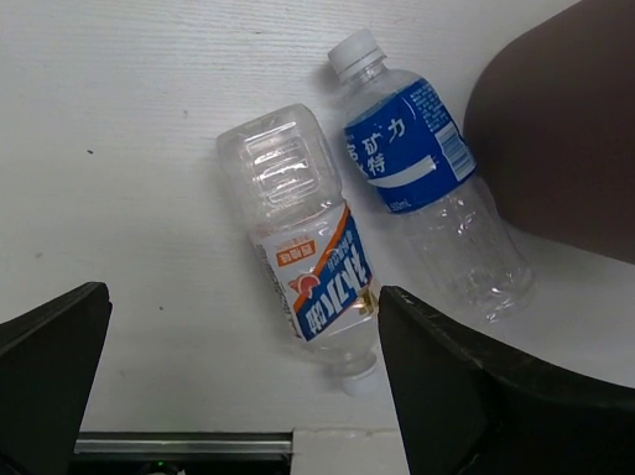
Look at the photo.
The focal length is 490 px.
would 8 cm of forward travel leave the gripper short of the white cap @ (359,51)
Yes

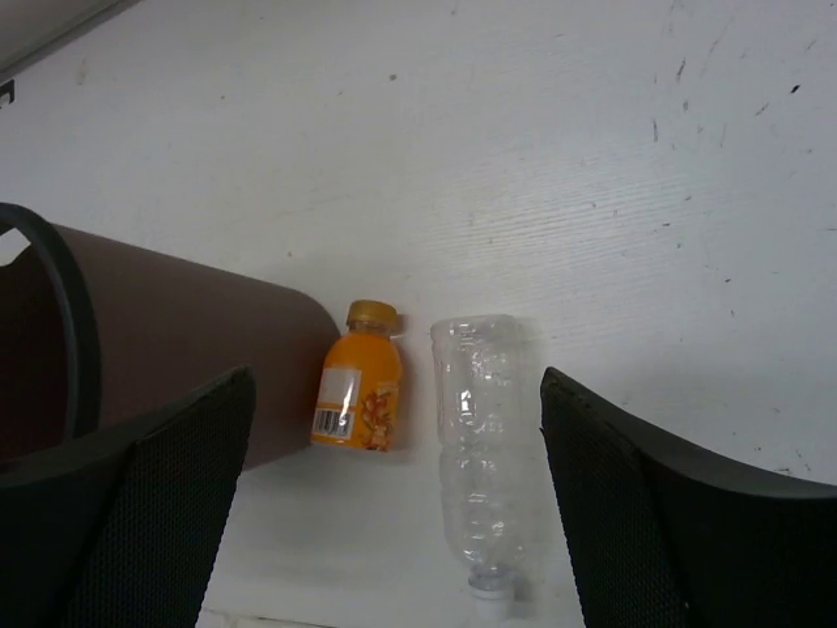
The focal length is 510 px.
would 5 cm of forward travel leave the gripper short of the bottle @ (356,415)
Yes

